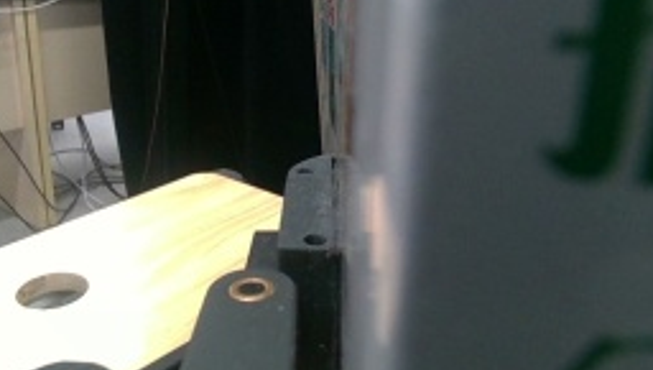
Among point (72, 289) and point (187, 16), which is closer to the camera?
point (72, 289)

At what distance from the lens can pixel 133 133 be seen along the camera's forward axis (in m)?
1.495

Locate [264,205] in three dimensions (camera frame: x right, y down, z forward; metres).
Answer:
(-0.065, 0.021, 0.581)

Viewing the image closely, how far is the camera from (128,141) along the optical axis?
1497 mm

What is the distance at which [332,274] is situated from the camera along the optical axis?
0.094m

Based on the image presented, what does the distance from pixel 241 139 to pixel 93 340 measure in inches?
55.37

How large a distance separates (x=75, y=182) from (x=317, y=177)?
6.462 feet

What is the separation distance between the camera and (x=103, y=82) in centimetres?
168.0

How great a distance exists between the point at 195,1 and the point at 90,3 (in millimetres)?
349

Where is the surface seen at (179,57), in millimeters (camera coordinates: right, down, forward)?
(-391, -341, 1467)

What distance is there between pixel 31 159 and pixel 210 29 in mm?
637

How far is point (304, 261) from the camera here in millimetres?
94

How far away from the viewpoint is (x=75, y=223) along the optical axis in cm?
51.1

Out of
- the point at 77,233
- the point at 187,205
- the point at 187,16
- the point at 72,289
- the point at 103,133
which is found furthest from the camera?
the point at 103,133

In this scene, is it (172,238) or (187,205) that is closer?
(172,238)

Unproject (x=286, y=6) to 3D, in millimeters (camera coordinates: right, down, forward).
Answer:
(-108, -490, 1504)

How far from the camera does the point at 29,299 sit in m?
0.425

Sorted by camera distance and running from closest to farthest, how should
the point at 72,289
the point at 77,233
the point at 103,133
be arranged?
the point at 72,289, the point at 77,233, the point at 103,133

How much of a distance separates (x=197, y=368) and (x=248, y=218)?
48.7 centimetres

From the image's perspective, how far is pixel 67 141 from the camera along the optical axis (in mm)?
2012

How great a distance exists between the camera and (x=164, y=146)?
152.7 centimetres

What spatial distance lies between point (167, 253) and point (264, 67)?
118.8cm
